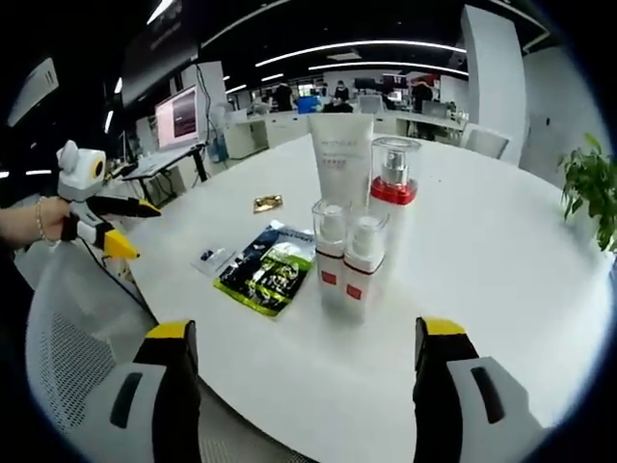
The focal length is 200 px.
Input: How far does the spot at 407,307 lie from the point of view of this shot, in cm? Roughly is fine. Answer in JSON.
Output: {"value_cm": 20}
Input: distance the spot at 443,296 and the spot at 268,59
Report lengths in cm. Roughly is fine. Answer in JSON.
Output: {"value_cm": 580}
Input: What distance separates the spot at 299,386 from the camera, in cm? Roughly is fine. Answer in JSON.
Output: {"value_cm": 15}
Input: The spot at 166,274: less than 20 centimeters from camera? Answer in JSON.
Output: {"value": false}
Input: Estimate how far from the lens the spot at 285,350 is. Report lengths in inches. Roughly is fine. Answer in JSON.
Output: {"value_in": 7}
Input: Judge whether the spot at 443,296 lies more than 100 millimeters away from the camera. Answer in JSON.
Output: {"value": true}
